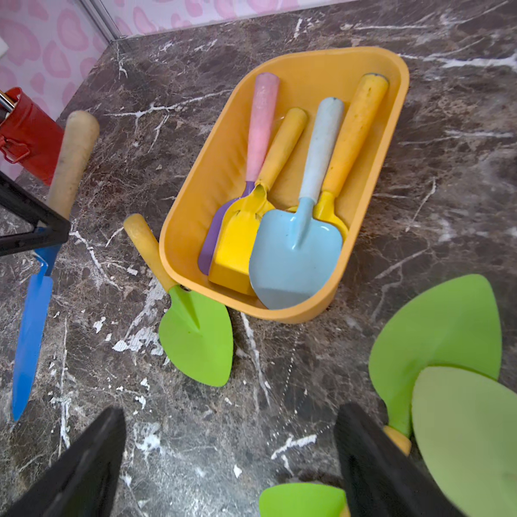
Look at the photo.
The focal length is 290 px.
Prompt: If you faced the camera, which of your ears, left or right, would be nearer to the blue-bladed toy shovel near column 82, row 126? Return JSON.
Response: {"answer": "right"}

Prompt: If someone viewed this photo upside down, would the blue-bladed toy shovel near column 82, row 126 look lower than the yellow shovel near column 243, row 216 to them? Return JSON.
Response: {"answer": "yes"}

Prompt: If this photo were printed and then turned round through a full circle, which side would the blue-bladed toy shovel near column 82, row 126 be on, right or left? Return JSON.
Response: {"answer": "left"}

